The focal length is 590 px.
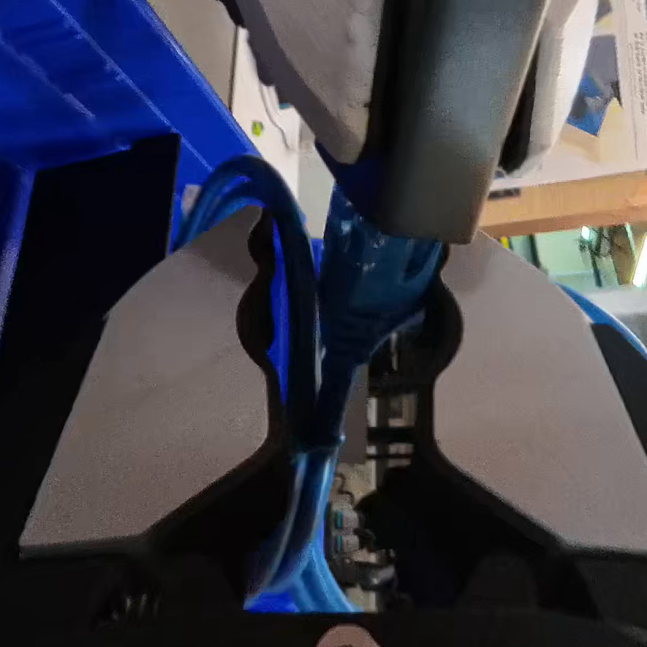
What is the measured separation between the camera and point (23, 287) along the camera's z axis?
0.840 feet

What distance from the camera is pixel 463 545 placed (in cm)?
7.6

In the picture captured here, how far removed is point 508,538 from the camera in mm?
68

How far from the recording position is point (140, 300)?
100mm

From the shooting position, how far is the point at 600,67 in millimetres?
544

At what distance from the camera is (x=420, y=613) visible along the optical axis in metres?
0.06

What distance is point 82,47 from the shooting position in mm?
207
